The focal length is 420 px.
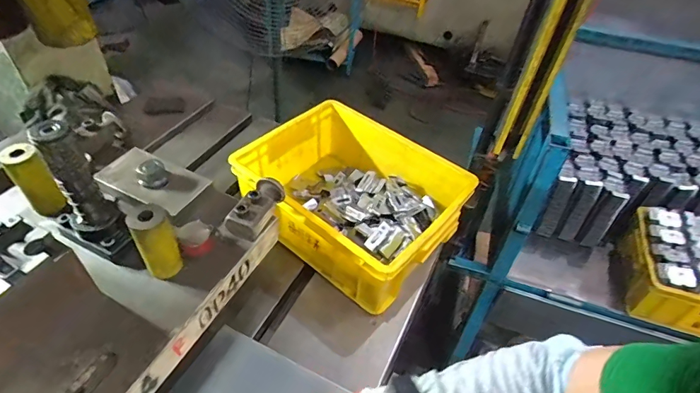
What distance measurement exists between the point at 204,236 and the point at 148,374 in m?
0.169

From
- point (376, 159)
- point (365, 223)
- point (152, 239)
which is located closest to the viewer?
point (152, 239)

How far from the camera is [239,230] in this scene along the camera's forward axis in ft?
1.833

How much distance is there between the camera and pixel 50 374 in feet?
1.403

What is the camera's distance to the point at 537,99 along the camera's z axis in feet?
2.545

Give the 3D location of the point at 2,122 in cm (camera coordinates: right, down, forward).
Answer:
(-78.7, -16.7, 94.5)

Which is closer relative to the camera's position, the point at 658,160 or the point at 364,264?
the point at 364,264

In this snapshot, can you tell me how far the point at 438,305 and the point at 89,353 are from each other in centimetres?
142.1

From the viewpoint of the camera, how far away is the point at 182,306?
490mm

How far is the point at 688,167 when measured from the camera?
113.2 cm

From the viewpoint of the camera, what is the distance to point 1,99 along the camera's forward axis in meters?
0.883

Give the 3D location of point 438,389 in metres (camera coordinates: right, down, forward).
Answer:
(0.085, 0.184, 0.398)

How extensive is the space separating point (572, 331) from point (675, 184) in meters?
0.469

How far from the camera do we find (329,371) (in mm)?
606

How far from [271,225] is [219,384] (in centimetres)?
22.4

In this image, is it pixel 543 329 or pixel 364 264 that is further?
pixel 543 329

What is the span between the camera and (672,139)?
1.276 meters

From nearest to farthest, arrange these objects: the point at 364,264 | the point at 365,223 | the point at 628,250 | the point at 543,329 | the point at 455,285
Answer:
the point at 364,264
the point at 365,223
the point at 628,250
the point at 543,329
the point at 455,285

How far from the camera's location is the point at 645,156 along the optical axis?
118.3cm

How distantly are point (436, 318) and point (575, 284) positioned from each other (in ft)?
2.340

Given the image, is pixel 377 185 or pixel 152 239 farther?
pixel 377 185

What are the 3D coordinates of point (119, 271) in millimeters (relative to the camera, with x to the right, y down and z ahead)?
(-285, 93, 516)

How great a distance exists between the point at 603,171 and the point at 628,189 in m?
0.076
